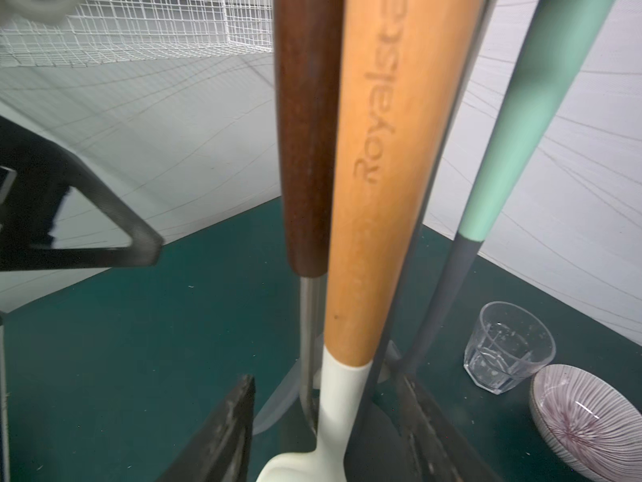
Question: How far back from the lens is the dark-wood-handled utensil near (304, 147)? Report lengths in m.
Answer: 0.063 m.

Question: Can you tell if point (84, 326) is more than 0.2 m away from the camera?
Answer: Yep.

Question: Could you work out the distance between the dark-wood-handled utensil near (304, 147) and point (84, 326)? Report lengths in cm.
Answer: 51.8 cm.

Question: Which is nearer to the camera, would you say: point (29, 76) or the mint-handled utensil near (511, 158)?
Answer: The mint-handled utensil near (511, 158).

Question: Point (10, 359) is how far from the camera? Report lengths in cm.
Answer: 37.4 cm.

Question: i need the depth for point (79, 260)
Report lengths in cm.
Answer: 14.1 cm.

